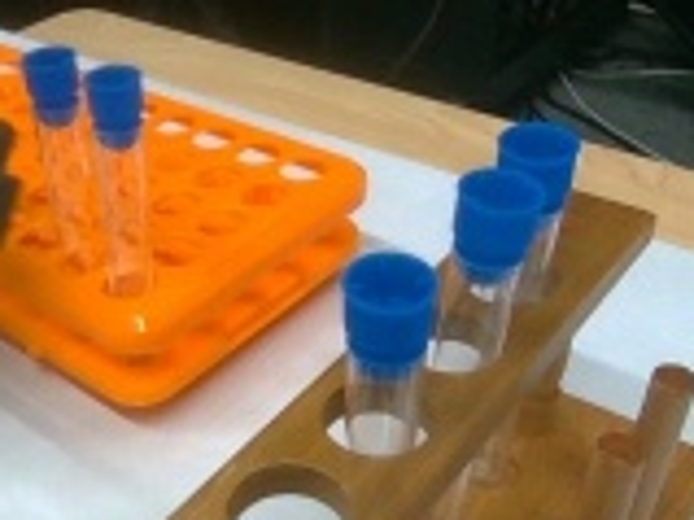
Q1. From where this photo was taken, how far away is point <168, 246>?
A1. Approximately 12.5 inches.

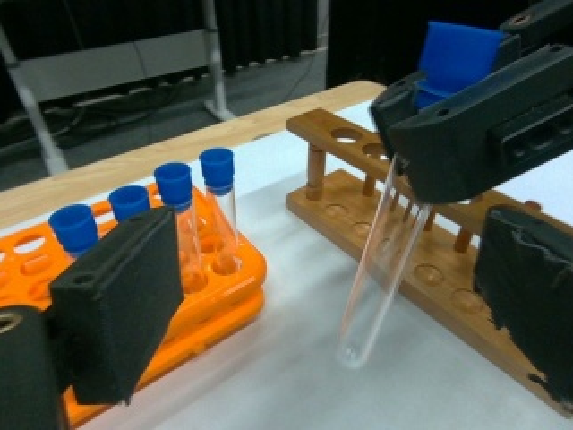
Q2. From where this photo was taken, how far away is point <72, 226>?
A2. Approximately 6.1 inches.

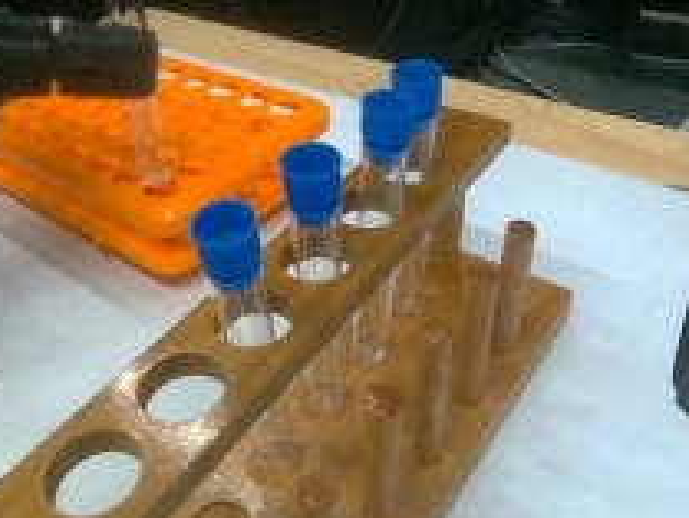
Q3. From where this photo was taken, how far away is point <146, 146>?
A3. Approximately 11.8 inches.

